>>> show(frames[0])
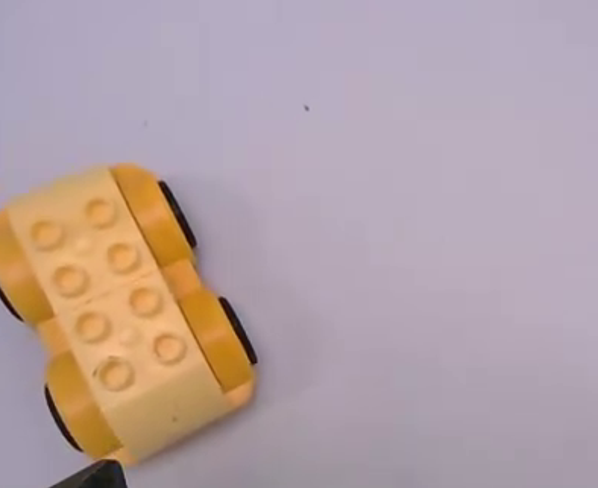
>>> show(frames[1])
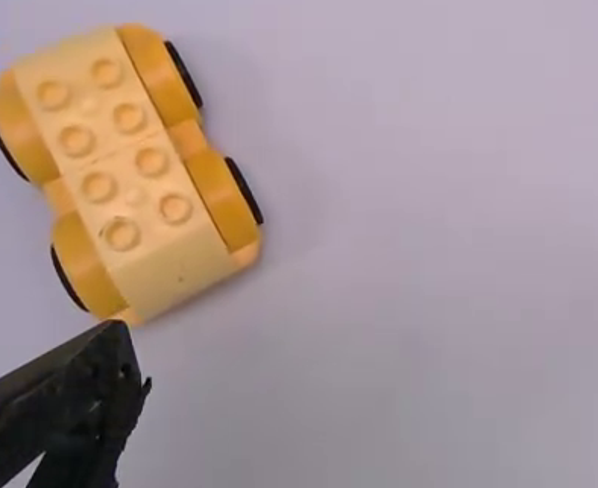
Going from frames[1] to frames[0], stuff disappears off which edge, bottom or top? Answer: Bottom.
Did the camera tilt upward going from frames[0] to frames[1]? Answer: No.
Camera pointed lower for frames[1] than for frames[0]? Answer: Yes.
